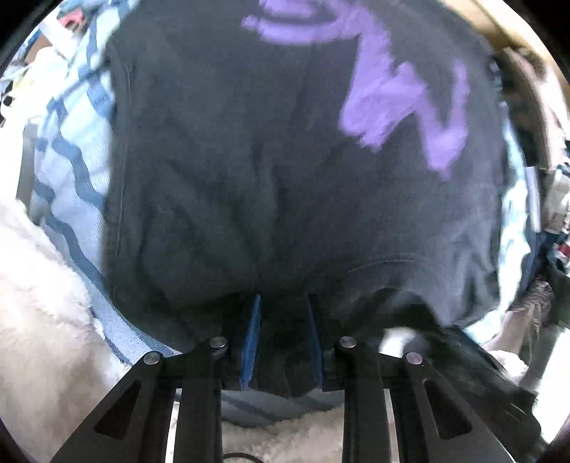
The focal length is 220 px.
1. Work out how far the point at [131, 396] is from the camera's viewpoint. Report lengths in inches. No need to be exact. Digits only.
2
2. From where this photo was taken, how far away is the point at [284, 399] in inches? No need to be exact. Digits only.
5
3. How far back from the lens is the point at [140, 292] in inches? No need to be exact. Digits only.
5
